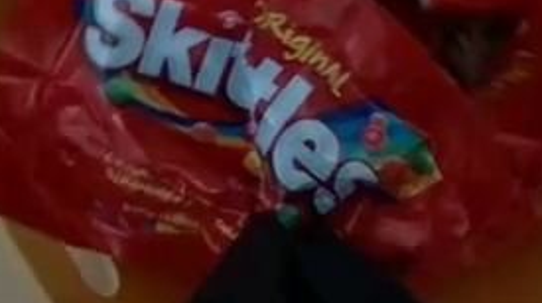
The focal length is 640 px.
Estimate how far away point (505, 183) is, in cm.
9.8
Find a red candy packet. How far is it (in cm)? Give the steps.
Pixel: (213, 91)
Edge pixels: (14, 9), (503, 162)
Span in pixels = √((503 - 14)² + (162 - 9)²) = 512 px
True span ≈ 8.1 cm
Depth = focal length × true span / span in pixels = 640 × 8.1 / 512 = 10.1 cm
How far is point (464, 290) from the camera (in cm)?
11.4
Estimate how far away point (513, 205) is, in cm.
10.0
